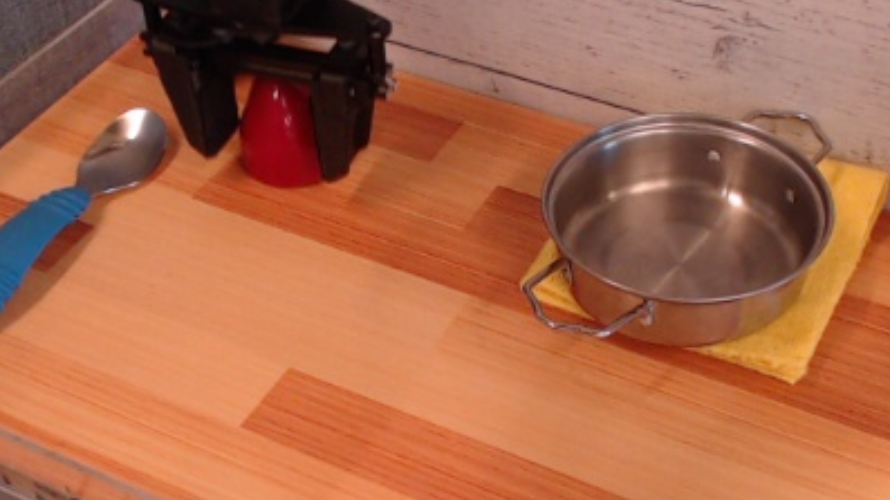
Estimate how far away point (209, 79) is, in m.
0.53
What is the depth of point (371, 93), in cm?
49.5
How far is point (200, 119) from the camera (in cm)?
52.5
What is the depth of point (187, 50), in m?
0.50
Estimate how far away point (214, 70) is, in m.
0.53
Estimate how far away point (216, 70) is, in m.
0.53
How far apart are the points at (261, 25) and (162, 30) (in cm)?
4.8
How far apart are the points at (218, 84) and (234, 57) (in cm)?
2.8
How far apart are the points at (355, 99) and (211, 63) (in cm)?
6.0
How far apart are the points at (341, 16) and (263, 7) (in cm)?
2.8
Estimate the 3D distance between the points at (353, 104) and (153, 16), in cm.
8.5
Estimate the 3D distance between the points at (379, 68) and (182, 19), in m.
0.08
